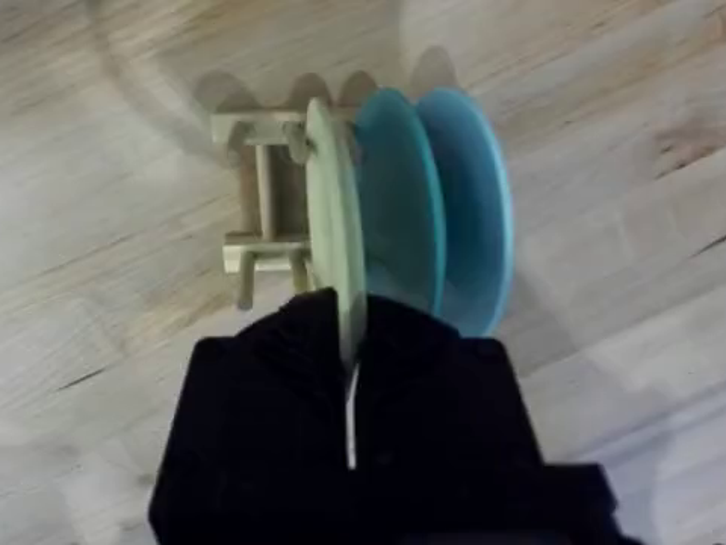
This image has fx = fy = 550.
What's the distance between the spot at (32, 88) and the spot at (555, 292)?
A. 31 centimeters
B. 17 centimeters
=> A
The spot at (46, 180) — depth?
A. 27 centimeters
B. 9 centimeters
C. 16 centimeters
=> A
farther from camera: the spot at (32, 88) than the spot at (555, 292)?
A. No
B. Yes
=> A
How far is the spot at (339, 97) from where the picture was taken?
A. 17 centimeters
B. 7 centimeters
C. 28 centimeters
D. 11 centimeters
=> C
